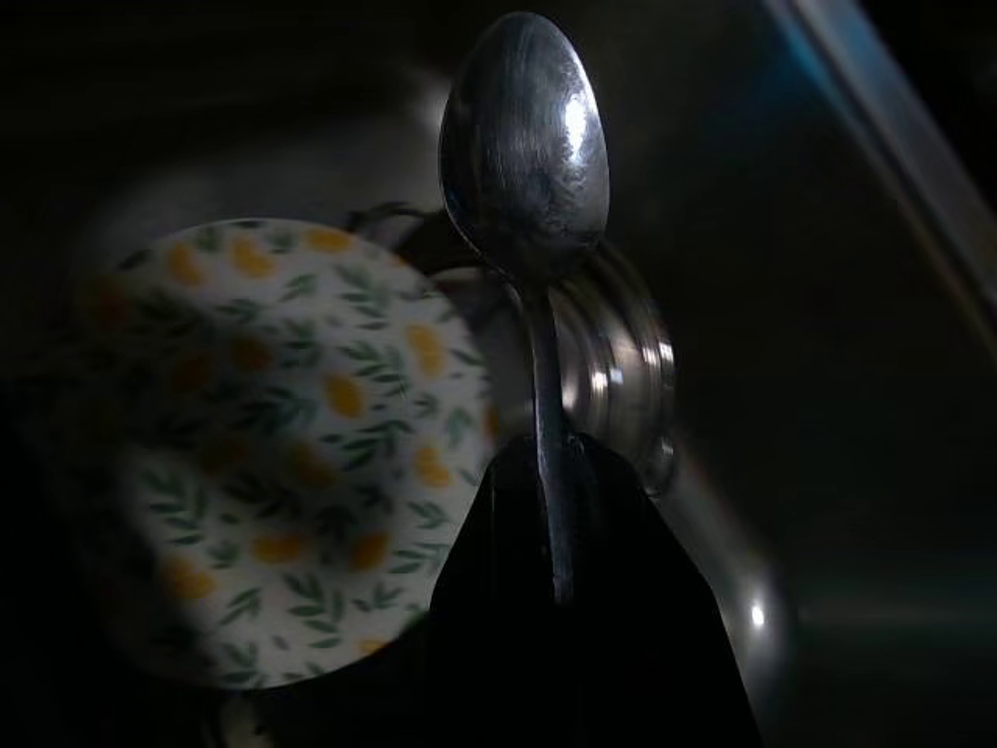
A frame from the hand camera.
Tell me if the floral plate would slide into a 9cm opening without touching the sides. No.
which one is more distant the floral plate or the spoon The floral plate.
